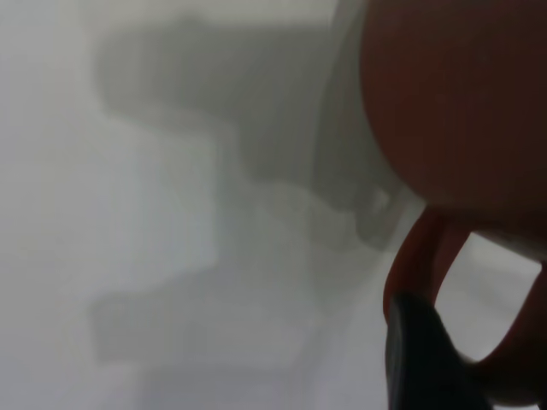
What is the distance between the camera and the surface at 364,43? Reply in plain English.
It's roughly 16.3 cm from the lens.
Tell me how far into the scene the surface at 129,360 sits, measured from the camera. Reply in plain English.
Maybe 18.4 cm.
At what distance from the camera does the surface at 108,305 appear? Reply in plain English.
Its depth is about 17.8 cm.
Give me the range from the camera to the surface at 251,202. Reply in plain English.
Somewhere near 17.3 cm.
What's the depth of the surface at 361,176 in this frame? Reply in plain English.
The surface at 361,176 sits about 17.4 cm away.
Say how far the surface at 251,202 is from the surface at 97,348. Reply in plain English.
~7.4 cm
